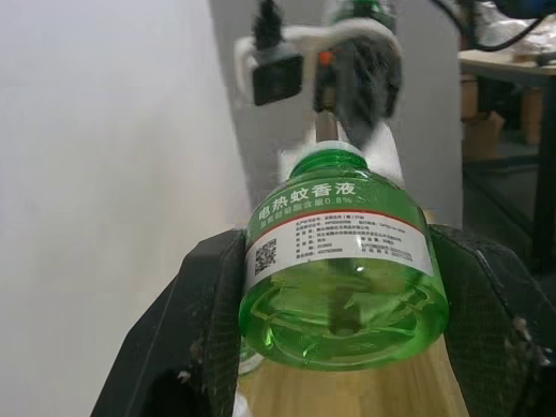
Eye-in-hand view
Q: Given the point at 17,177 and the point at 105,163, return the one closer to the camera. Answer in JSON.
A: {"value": "point at 17,177"}
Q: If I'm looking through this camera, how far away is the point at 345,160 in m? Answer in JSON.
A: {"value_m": 0.100}
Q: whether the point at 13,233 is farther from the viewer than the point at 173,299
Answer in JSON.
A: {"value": true}
